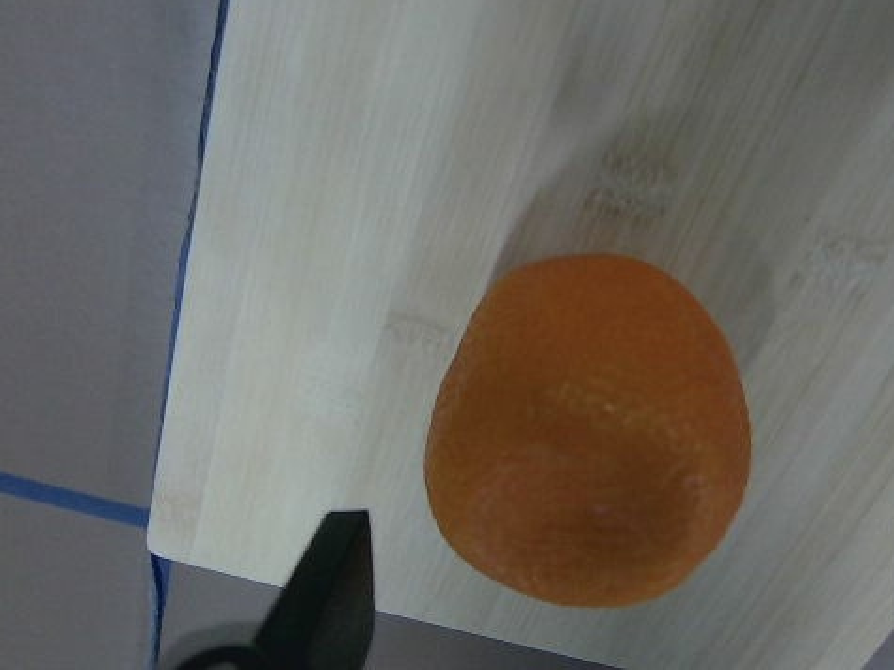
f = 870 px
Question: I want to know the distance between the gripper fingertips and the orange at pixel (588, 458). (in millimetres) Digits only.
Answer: 16

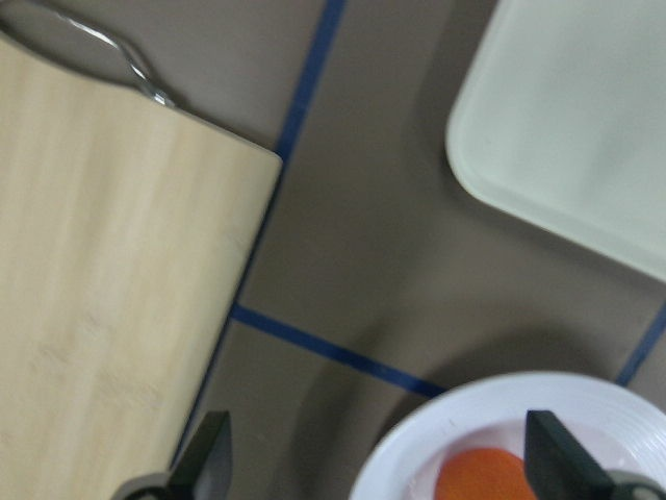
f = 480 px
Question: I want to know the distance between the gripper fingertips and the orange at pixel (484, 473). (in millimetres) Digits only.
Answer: 179

